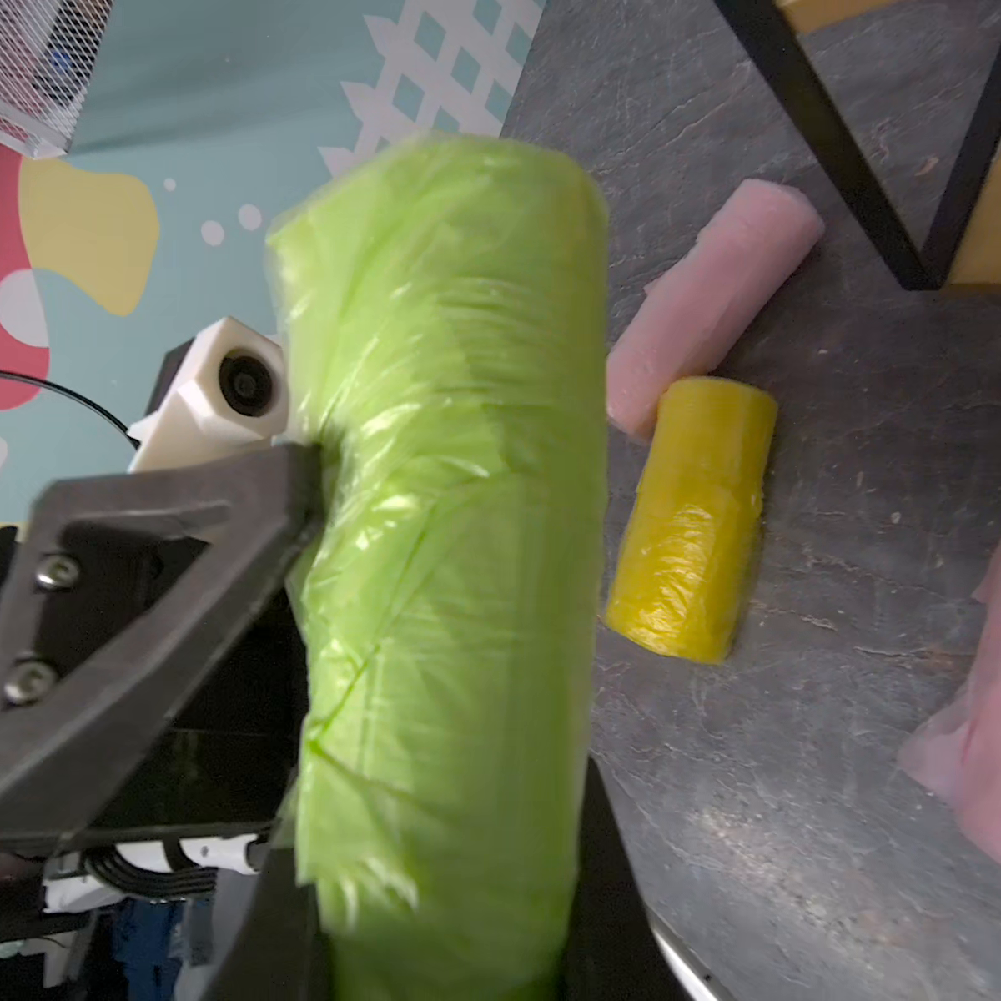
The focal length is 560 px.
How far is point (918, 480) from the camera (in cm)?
24.7
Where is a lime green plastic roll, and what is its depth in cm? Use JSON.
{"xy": [440, 262], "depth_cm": 7.6}
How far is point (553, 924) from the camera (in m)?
0.064
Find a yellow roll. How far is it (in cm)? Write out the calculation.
Pixel: (696, 509)
Edges: (663, 654), (728, 380)
Size in pixels = √((728 − 663)² + (654 − 380)²) = 282 px
Actual size ≈ 13.2 cm
Distance = focal length × actual size ÷ size in pixels = 560 × 13.2 ÷ 282 = 26.2 cm
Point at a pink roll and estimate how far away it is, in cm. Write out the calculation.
Pixel: (713, 289)
Edges: (664, 273), (740, 334)
Size in pixels = √((740 − 664)² + (334 − 273)²) = 97 px
Actual size ≈ 5.3 cm
Distance = focal length × actual size ÷ size in pixels = 560 × 5.3 ÷ 97 = 30.6 cm
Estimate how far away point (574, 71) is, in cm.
50.7
